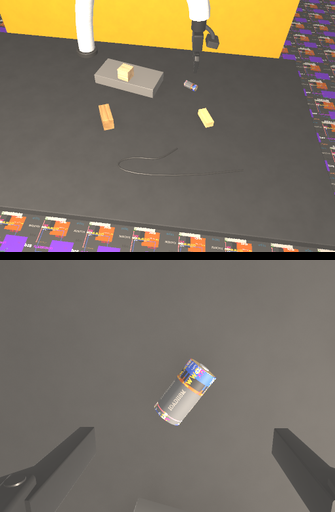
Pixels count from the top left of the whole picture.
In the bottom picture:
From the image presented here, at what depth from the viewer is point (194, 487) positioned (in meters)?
0.229

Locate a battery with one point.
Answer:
(184, 392)

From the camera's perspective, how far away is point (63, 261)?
0.191 m

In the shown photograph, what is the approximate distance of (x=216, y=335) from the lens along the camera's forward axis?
19.3cm

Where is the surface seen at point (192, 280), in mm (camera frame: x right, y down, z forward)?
(21, -85, 185)

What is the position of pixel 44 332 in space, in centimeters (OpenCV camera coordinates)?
(-10.0, -4.4, 20.6)

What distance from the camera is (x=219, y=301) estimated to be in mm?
187

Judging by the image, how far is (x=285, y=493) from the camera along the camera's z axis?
8.76 inches

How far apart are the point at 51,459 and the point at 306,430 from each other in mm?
207

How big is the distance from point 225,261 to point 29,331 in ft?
0.556

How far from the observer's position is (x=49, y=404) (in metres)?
0.221

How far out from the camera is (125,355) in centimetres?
20.4

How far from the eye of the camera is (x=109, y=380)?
211mm
